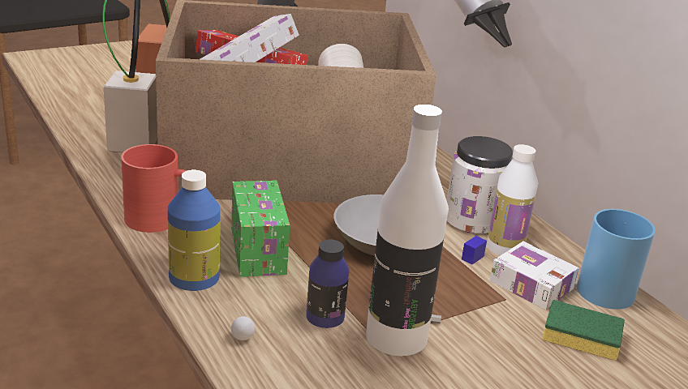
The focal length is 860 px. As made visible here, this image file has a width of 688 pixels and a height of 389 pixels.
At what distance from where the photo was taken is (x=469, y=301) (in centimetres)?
112.7

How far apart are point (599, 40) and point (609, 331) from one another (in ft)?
2.472

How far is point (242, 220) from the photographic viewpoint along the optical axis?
1.110 meters

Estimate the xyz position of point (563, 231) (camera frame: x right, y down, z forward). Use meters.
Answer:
(0.464, 0.078, 1.808)

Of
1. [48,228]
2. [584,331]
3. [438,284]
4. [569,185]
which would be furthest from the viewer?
[48,228]

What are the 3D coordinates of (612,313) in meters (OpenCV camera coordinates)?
(0.355, 0.157, 1.132)

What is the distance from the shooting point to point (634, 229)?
1156 millimetres

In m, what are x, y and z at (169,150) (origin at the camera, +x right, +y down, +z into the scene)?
(-0.249, -0.063, 1.225)

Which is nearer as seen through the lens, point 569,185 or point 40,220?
point 569,185

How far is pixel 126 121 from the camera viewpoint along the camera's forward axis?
1.397 m

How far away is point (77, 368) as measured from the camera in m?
1.901

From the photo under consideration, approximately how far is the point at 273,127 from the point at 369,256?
240mm

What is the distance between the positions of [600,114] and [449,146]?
1.667 ft

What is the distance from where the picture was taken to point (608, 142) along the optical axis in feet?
5.430

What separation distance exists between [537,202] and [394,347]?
0.940m

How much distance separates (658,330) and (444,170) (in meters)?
0.479

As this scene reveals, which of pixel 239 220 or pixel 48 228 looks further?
pixel 48 228

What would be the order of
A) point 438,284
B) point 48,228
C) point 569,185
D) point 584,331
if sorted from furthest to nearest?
1. point 48,228
2. point 569,185
3. point 438,284
4. point 584,331

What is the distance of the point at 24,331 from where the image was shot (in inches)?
78.59

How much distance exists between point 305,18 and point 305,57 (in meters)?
0.151

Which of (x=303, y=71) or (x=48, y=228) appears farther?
(x=48, y=228)

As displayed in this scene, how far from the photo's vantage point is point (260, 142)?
1271 mm

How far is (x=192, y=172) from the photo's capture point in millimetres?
1064
